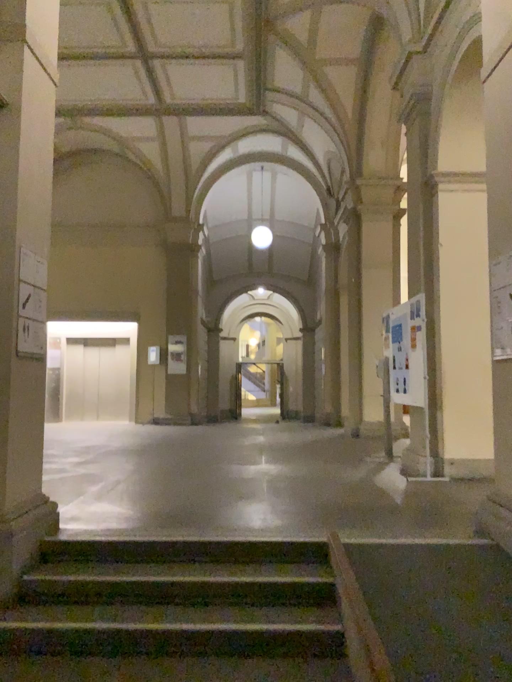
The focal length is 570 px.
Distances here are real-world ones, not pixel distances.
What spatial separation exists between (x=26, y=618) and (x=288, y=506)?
7.54ft

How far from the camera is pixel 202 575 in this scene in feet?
11.3

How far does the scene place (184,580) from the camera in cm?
340

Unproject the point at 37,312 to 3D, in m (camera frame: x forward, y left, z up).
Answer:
(3.54, 1.35, 0.14)

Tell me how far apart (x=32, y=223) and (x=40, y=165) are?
41 cm

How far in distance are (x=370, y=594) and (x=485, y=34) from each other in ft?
11.9

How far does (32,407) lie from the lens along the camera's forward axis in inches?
138

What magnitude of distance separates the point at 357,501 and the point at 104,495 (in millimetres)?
2167

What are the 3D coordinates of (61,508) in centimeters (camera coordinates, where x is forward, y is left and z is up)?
(450, 153, -138)

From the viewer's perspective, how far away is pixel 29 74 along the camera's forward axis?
3602 mm

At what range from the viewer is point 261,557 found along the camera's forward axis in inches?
141

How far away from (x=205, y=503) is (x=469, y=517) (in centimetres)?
208

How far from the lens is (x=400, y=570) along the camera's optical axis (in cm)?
313

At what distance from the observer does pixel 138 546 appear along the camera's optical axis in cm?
365

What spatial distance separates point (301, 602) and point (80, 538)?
1516 millimetres

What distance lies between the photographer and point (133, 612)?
311cm

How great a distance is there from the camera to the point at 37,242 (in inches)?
139

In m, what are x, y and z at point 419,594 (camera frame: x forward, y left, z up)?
(2.84, -0.82, -1.30)
